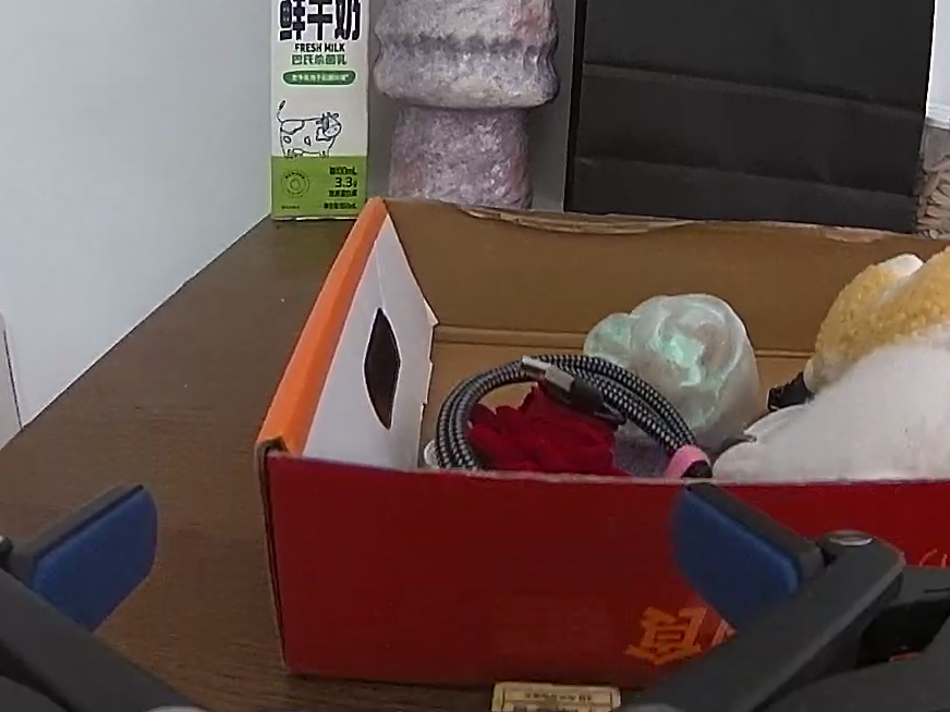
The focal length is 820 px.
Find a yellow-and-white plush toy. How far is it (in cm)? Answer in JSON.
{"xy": [923, 369], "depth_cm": 18.8}
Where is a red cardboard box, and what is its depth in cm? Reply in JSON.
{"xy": [488, 573], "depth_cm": 17.2}
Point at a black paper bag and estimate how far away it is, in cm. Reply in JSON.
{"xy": [757, 19], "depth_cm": 49.5}
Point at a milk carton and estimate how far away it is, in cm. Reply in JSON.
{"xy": [318, 62], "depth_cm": 56.7}
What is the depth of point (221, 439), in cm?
30.9
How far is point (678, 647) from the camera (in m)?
0.179
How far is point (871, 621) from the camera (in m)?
0.079
